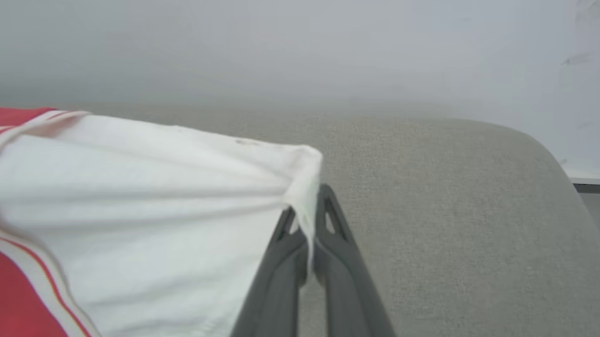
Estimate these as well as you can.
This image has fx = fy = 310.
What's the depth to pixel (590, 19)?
429 mm

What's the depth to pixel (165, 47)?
518 mm

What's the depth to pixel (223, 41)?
502 mm

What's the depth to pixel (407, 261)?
280 mm

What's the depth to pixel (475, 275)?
274 mm

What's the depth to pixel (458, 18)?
446 mm

